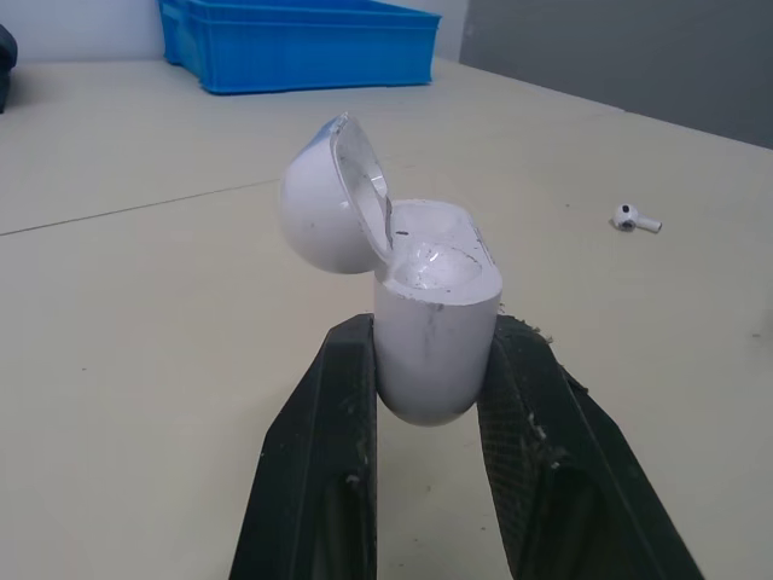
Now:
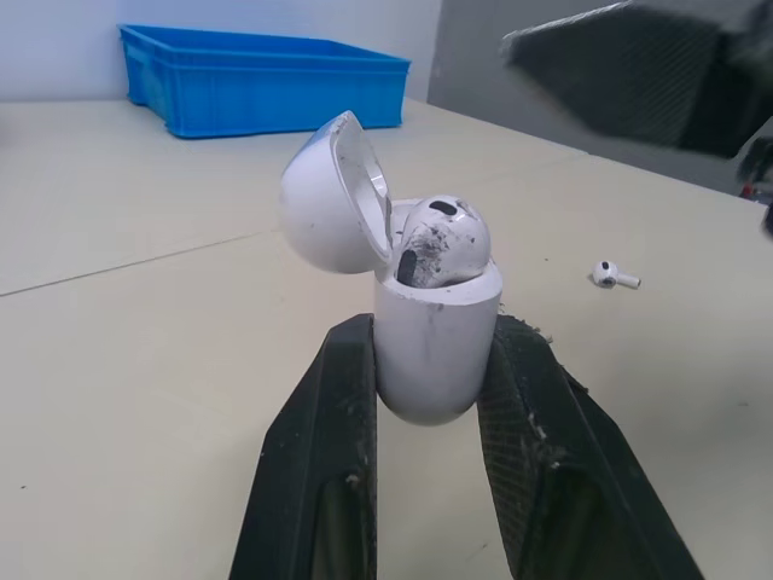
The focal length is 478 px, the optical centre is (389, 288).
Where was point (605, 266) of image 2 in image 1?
[626, 209]
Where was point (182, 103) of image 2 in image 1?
[215, 59]
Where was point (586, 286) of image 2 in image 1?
[606, 229]
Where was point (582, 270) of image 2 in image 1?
[603, 214]
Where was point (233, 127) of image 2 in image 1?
[264, 83]
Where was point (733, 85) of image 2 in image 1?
out of view
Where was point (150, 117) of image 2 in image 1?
[185, 75]
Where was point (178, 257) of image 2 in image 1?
[213, 197]
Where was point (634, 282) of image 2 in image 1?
[655, 226]
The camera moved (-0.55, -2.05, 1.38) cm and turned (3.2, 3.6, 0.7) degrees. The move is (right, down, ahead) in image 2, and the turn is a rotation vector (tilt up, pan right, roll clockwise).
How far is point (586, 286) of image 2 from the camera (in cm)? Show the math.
Same point in image 1: (606, 229)
Lens distortion: small
Corrected for the turn = (606, 229) rotated by (-3.2, -3.6, -0.7) degrees = (569, 255)
Parallax in y = 255 − 286 = -31 px
Pixels from centre = 255 − 288 = -33 px
Depth = (focal length × move down − pixels from centre × move ahead) ÷ parallax = (478 × (-2.05) − (-33) × 1.38) ÷ (-31) = (-979.9 − (-45.54)) ÷ (-31) = -934.36 ÷ (-31) = 30.1 cm
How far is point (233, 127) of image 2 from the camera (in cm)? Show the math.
Same point in image 1: (264, 83)
Lens distortion: small
Corrected for the turn = (264, 83) rotated by (-3.2, -3.6, -0.7) degrees = (232, 112)
Parallax in y = 112 − 127 = -15 px
Pixels from centre = 112 − 288 = -176 px
Depth = (focal length × move down − pixels from centre × move ahead) ÷ parallax = (478 × (-2.05) − (-176) × 1.38) ÷ (-15) = (-979.9 − (-242.88)) ÷ (-15) = -737.02 ÷ (-15) = 49.1 cm
